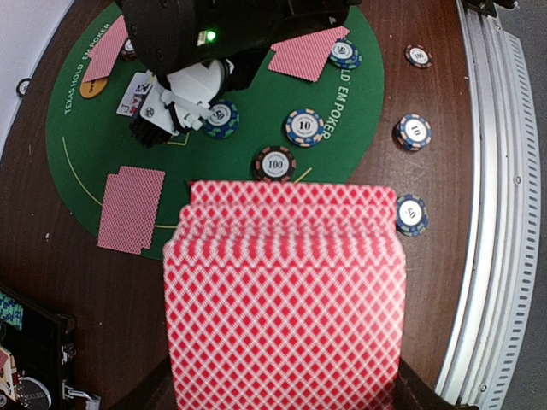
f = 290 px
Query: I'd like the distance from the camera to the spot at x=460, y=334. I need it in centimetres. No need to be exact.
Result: 27 cm
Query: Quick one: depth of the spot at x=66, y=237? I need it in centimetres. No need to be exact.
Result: 30 cm
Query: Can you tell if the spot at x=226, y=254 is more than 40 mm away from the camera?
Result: Yes
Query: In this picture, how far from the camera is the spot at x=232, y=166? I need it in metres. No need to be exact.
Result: 0.30 m
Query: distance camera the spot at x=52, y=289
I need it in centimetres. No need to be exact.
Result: 29 cm
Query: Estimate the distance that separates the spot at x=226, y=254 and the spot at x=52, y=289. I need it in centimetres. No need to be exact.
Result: 38 cm
